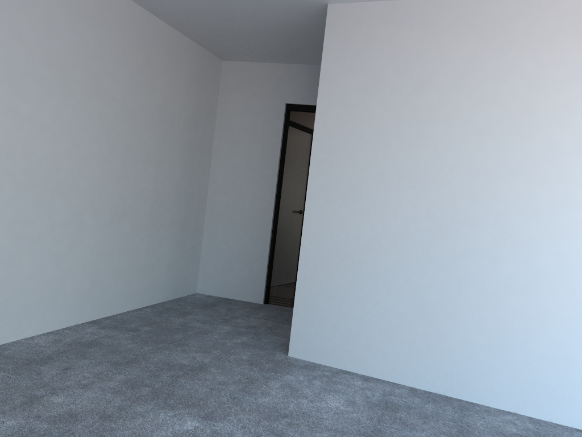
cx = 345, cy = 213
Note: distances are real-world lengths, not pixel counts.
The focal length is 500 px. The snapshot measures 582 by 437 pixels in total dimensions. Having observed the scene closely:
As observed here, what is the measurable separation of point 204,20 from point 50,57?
4.36ft

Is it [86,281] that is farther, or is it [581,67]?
[86,281]

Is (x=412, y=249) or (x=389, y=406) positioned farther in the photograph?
(x=412, y=249)

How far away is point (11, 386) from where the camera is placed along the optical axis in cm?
252

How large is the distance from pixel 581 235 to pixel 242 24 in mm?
3063

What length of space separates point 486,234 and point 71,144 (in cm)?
286

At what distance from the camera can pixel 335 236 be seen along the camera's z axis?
11.3 ft

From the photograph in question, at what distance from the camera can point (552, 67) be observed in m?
2.94

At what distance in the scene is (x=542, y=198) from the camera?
9.65ft

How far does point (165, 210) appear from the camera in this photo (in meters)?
4.63

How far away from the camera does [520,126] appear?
3.00 meters

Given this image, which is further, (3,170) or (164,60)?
(164,60)

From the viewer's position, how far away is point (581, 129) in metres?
2.87

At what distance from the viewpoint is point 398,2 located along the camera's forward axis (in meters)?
3.32

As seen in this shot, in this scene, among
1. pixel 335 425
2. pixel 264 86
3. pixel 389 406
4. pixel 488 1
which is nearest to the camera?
pixel 335 425

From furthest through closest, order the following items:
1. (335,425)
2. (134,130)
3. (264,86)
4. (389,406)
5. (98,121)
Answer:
(264,86) → (134,130) → (98,121) → (389,406) → (335,425)

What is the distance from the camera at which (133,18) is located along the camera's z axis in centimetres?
393

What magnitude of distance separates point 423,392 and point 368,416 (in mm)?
598

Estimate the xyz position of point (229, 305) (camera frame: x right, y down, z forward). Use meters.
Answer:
(-1.15, 0.91, 4.93)

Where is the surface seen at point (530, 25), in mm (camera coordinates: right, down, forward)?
(1108, -1123, 2997)

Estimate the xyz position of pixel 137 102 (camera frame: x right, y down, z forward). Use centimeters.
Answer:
(-170, -91, 409)

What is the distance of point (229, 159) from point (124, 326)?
6.94ft

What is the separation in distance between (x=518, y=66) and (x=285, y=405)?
237 cm
